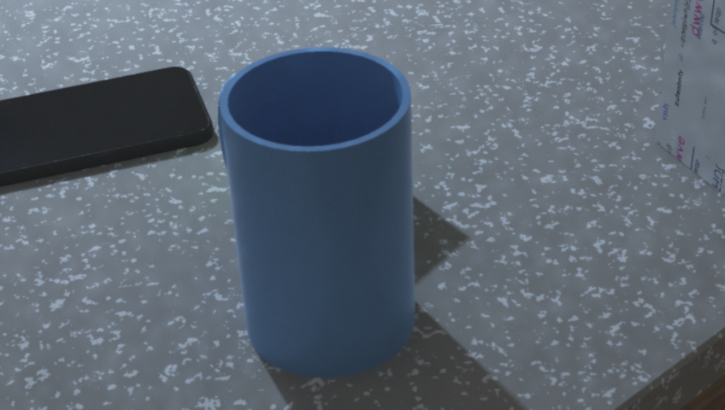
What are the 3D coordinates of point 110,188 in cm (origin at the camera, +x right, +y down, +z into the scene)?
(-12.2, -0.8, 65.2)

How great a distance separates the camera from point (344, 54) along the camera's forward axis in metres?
0.53

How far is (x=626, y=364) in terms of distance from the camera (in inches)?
21.36

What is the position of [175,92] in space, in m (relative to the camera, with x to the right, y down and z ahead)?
(-0.098, -0.059, 0.703)

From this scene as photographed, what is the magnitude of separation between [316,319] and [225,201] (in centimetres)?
13.4

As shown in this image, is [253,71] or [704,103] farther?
[704,103]

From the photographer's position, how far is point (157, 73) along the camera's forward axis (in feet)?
2.36

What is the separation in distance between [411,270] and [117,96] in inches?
9.14

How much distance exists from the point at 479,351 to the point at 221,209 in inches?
6.01

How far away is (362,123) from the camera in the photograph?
0.55 m

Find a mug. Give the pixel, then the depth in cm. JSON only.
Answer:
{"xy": [322, 207], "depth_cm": 49.0}

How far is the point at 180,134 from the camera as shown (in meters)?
0.67

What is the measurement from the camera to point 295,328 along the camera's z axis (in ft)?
1.74

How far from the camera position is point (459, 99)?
2.306 feet

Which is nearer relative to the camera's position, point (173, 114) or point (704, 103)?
point (704, 103)

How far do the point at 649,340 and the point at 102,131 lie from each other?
293 millimetres

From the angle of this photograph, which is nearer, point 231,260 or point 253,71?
point 253,71

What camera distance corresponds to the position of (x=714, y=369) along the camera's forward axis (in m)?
0.56
